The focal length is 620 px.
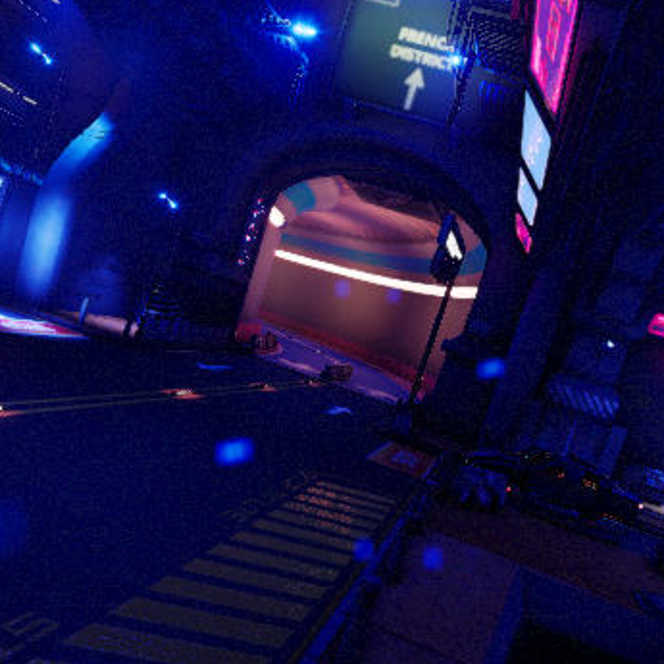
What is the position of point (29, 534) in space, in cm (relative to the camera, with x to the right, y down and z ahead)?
(-374, 256, 775)

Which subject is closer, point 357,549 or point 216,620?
point 216,620

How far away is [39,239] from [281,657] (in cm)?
2327

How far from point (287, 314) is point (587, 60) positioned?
6433cm

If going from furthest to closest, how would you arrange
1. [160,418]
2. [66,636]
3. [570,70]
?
[160,418] → [570,70] → [66,636]

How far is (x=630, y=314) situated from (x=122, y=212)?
22402 mm

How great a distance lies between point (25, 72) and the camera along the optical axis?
3245cm

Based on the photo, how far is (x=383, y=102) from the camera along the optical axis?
28.8 meters

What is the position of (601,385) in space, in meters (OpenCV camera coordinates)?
(10.98, 2.26, 24.14)

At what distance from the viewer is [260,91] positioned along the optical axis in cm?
3064

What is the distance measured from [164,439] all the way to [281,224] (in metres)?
34.9

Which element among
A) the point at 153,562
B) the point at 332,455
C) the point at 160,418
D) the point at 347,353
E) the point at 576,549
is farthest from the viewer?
the point at 347,353

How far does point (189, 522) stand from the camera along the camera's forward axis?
9487 millimetres

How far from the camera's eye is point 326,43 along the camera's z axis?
30.4 metres

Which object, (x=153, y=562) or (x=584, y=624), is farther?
(x=153, y=562)

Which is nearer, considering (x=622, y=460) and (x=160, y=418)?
(x=160, y=418)

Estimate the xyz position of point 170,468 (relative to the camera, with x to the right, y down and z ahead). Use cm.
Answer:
(-305, 266, 1177)

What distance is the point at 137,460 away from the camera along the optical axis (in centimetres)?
1167

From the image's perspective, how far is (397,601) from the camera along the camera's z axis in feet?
27.2

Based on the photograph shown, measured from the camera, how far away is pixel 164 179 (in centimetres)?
3181

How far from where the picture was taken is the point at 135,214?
100 ft

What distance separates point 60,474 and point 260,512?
3282mm

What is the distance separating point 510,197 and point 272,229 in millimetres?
16966
